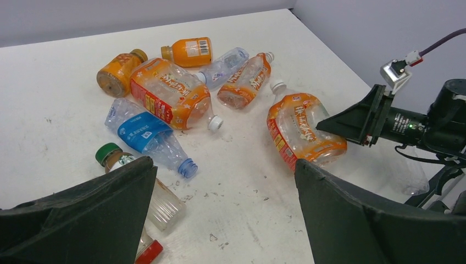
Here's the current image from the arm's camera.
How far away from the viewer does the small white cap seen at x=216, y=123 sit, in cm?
45.7 cm

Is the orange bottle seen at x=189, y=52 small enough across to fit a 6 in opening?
yes

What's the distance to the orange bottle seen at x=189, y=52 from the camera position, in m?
0.546 m

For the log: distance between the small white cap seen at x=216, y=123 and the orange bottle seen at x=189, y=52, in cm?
20.2 cm

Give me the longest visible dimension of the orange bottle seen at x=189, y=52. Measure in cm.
11.5 cm

